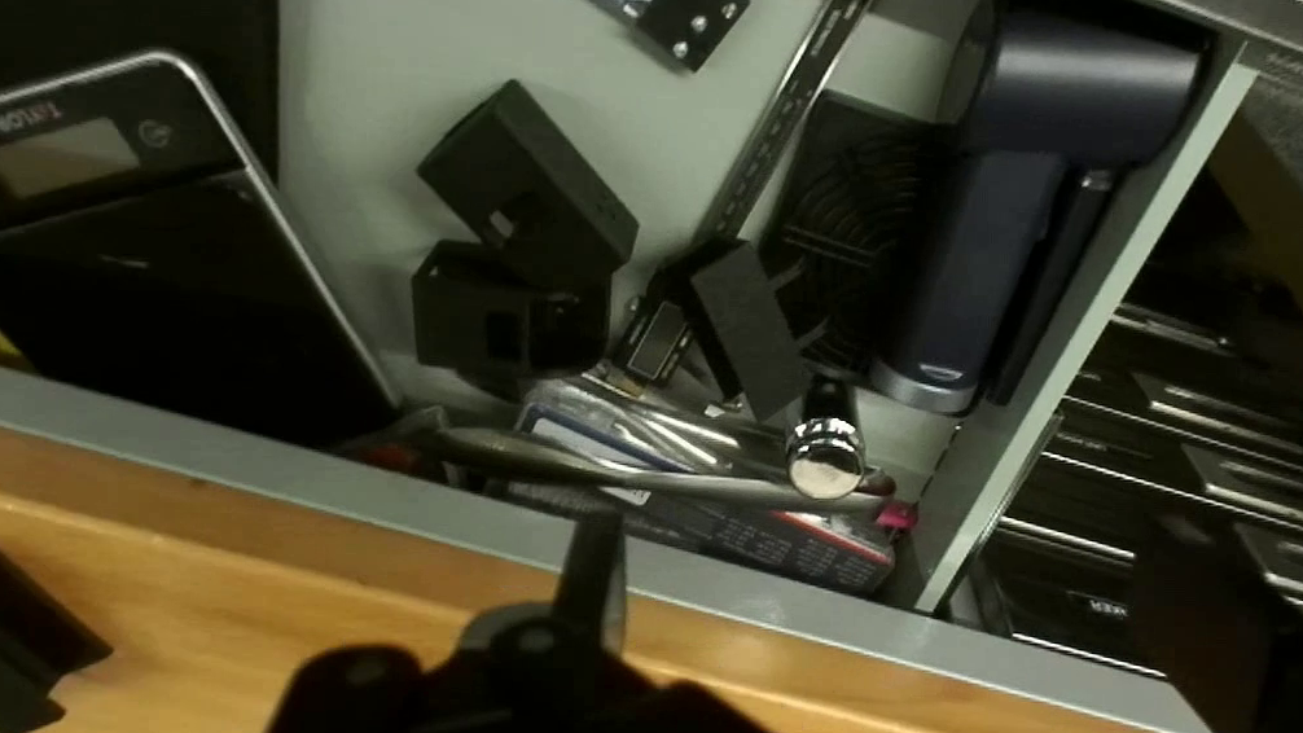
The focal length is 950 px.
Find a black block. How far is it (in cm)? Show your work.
Pixel: (505, 167)
Endpoints: (462, 121), (603, 281)
Size in the image = √((603 - 462)² + (281 - 121)²) = 213 px
Actual size ≈ 8.3 cm
Distance = focal length × actual size / size in the image = 950 × 8.3 / 213 = 37.0 cm
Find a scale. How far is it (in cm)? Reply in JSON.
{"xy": [84, 178], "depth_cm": 39.4}
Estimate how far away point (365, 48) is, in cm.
39.8
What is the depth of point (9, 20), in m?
0.368
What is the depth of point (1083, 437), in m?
0.659
